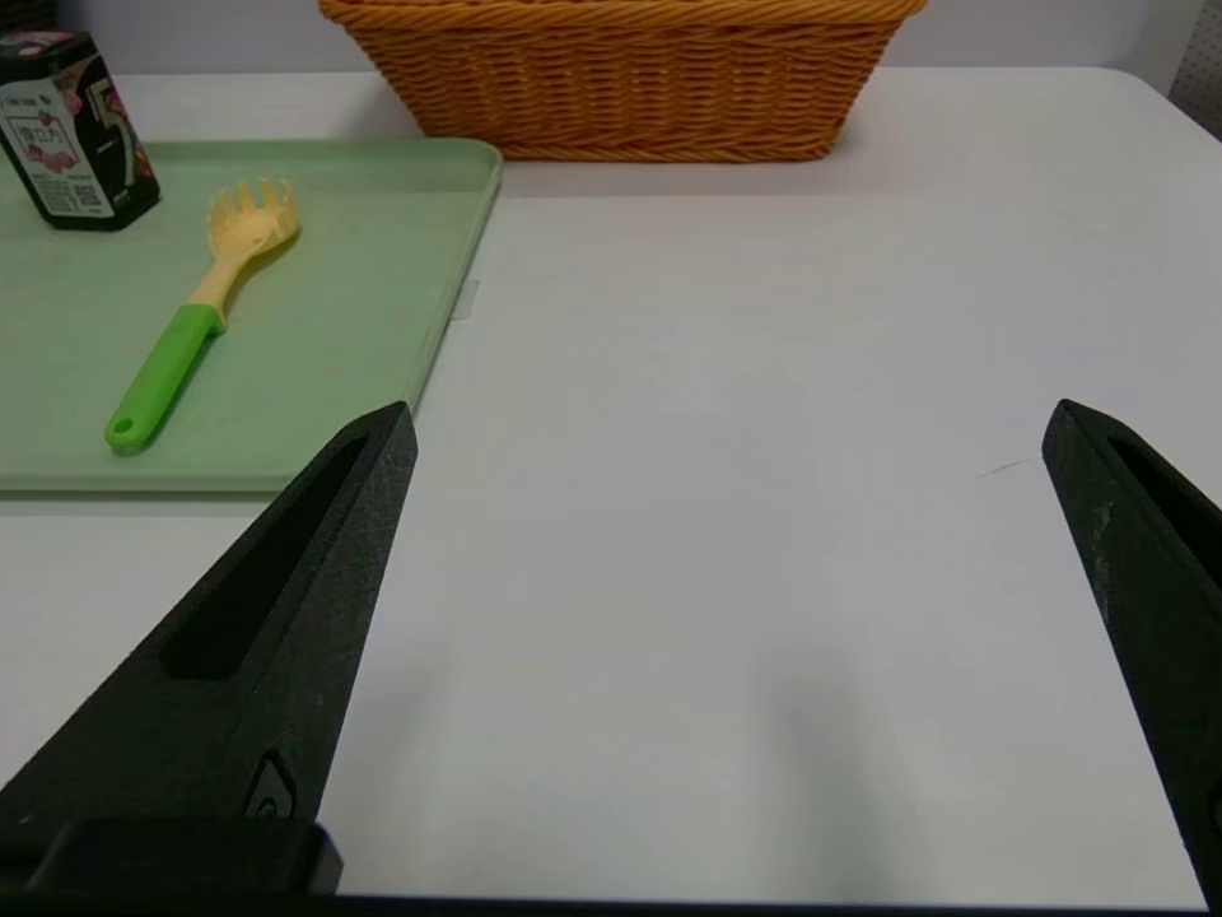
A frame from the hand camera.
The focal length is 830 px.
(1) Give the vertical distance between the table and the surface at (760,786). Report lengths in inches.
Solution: 0.0 in
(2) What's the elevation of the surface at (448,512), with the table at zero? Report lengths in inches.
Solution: 0.0 in
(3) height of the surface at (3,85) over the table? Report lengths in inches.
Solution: 2.8 in
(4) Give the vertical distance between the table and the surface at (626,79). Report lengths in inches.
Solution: 1.9 in
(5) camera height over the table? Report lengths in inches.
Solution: 7.3 in
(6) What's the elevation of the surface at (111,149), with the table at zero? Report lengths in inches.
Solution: 1.5 in
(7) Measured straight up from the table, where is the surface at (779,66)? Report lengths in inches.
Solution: 2.1 in
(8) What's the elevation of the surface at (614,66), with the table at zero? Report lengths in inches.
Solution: 2.2 in
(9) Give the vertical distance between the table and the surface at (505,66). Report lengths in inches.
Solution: 2.2 in
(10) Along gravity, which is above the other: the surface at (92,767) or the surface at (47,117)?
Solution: The surface at (92,767)
